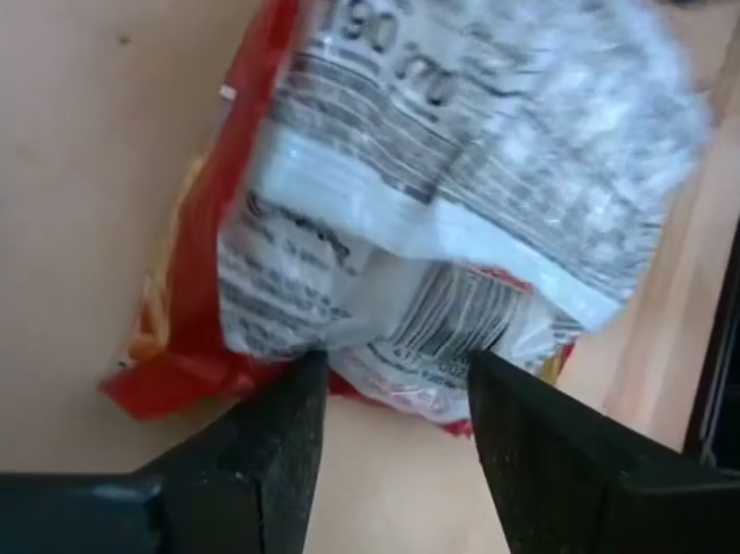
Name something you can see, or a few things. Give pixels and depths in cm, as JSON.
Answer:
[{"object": "wrapper", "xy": [398, 371], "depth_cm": 10.4}]

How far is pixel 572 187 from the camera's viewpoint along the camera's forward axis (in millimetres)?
98

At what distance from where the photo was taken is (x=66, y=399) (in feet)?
0.27

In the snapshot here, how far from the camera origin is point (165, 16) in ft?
0.31

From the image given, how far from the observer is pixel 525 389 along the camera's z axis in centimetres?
8.5

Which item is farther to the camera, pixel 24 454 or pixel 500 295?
pixel 500 295

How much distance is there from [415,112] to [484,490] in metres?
0.12

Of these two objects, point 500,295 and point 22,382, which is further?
point 500,295

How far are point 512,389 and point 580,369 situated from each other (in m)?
0.13

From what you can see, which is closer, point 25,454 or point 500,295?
point 25,454

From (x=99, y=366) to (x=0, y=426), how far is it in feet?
0.05

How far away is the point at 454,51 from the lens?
0.08 meters

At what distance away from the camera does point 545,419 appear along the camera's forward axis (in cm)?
7.4

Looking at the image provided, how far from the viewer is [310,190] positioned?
3.23 inches

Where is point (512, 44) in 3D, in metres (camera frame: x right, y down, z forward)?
(0.023, -0.038, 0.084)

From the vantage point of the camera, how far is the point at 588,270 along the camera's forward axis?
105 millimetres

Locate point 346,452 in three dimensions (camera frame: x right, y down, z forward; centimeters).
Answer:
(-0.6, 4.3, 12.3)
